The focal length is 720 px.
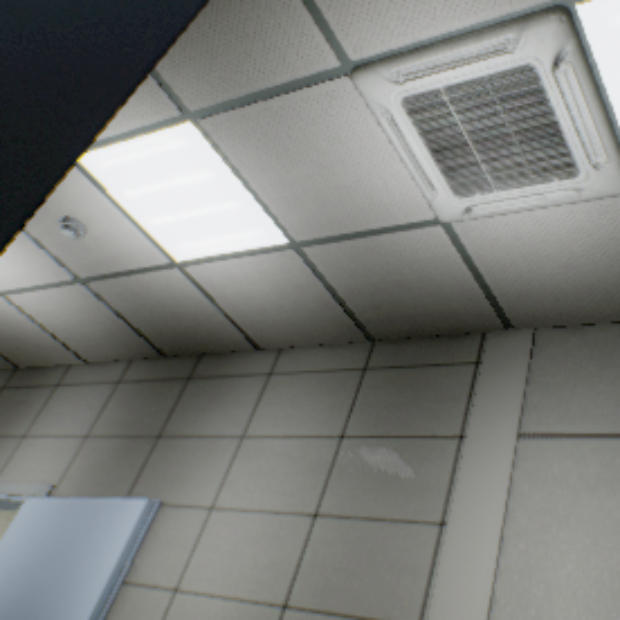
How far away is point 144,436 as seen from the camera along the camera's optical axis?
5.66 m

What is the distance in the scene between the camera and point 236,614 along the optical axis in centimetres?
421

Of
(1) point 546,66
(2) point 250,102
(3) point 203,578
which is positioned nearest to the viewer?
(1) point 546,66

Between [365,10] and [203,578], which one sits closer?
[365,10]

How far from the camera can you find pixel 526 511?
3.58 metres

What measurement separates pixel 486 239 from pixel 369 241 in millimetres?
687

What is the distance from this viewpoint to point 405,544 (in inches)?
152

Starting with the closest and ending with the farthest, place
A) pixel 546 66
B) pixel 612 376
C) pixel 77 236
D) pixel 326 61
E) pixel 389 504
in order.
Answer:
pixel 546 66, pixel 326 61, pixel 612 376, pixel 389 504, pixel 77 236

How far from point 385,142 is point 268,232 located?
3.75 feet

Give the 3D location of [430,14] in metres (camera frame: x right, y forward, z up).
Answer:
(0.49, 2.73, 1.20)

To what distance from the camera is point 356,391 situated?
4.72 m

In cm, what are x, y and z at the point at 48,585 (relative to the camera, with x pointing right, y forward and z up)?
(-155, 494, -164)

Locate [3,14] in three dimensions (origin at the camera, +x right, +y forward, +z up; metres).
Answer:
(-0.37, 0.89, 0.36)

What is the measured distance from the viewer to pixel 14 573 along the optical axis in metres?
5.26

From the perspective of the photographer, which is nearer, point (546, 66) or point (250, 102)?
point (546, 66)

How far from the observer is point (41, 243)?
17.5ft

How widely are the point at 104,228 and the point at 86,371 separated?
86.7 inches

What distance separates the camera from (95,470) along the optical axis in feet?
18.8

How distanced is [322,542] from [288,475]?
56cm

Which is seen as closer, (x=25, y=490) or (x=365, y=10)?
(x=365, y=10)

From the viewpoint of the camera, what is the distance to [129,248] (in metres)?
4.97

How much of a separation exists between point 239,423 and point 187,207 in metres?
1.60

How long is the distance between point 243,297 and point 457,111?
93.7 inches
